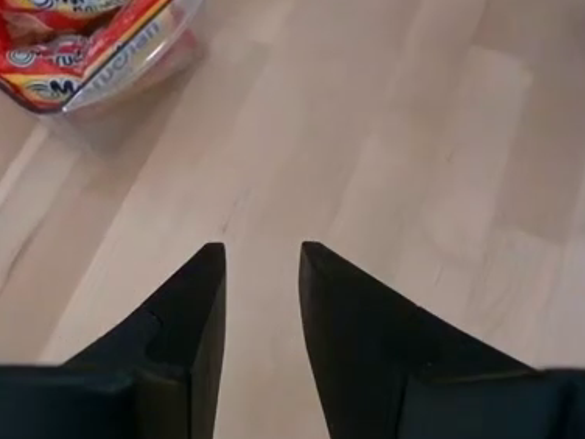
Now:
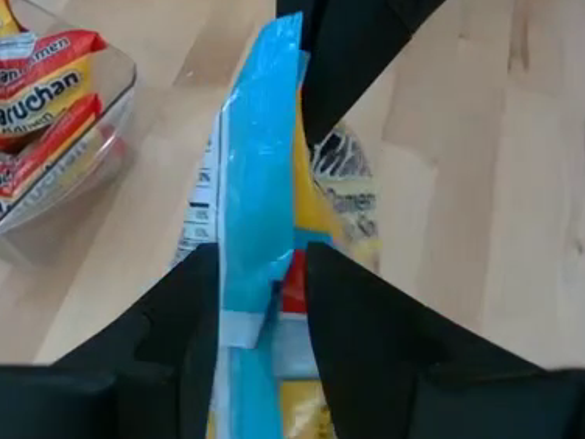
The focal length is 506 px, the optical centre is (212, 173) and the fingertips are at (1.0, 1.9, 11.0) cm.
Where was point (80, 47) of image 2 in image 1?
out of view
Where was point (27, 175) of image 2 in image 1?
[98, 54]
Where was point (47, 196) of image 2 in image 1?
[117, 79]
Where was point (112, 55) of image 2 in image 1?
out of view
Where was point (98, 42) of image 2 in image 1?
out of view
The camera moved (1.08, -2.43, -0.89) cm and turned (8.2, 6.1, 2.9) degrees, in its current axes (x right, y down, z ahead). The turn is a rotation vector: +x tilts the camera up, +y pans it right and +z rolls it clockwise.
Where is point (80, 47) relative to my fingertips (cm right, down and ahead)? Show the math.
In image 1: out of view, so can't triangulate
Depth by eye ≈ 32.6 cm
Right of the camera = (x - centre x) · depth / focal length = (80 - 212) · 32.6 / 506 = -8.5 cm
Down from the camera = (y - centre y) · depth / focal length = (47 - 173) · 32.6 / 506 = -8.1 cm
Offset = (right, down, depth) - fingertips = (-8.5, -8.1, 32.6) - (1.0, 1.9, 11.0) = (-9.5, -10.0, 21.6) cm
Between the fingers? no
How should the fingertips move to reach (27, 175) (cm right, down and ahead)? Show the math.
In image 1: (98, 54)
Lens distortion: small
With the camera's turn undone = (98, 54) rotated by (-8.2, -6.1, -2.9) degrees = (39, 133)
Parallax in y = 133 - 175 = -42 px
Pixels from centre = 133 - 173 = -40 px
Depth = (focal length · move down - pixels from centre · move ahead) / parallax = (506 · (-2.43) - (-40) · (-0.89)) / (-42) = (-1229.58 - 35.6) / (-42) = -1265.18 / (-42) = 30.1 cm
Right of the camera = (x - centre x) · depth / focal length = (27 - 212) · 30.1 / 506 = -11.0 cm
Down from the camera = (y - centre y) · depth / focal length = (175 - 173) · 30.1 / 506 = 0.1 cm
Offset = (right, down, depth) - fingertips = (-11.0, 0.1, 30.1) - (1.0, 1.9, 11.0) = (-12.0, -1.8, 19.1) cm
Between the fingers? no
